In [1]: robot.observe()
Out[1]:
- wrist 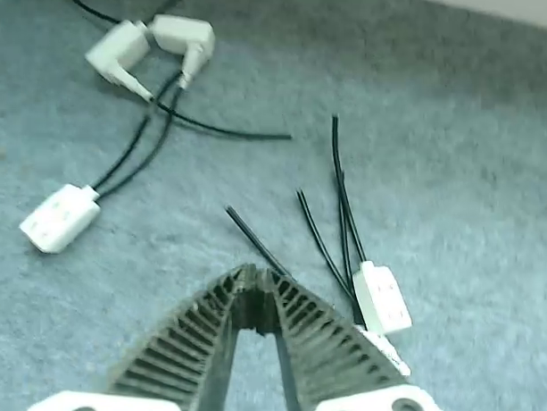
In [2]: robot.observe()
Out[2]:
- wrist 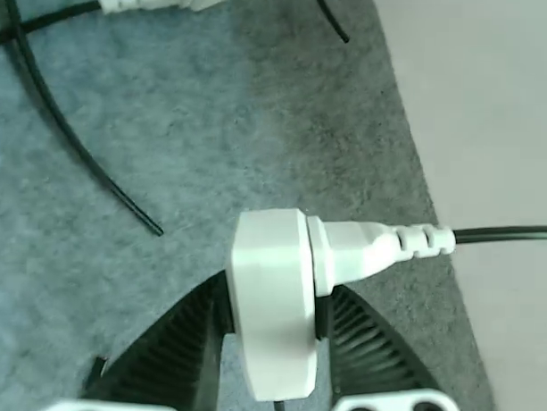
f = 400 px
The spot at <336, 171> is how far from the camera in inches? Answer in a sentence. It's about 10.4 inches away.
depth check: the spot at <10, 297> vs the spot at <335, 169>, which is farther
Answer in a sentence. The spot at <335, 169> is the farther one.
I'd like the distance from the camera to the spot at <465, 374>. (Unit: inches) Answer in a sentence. It's 14.9 inches away.
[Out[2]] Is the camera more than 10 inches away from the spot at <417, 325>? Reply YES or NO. YES
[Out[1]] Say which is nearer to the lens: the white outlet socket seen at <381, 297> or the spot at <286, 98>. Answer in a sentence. The white outlet socket seen at <381, 297> is nearer.
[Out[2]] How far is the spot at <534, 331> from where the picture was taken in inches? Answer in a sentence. I'd estimate 11.4 inches.
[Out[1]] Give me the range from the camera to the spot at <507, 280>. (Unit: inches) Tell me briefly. 13.4 inches or so.
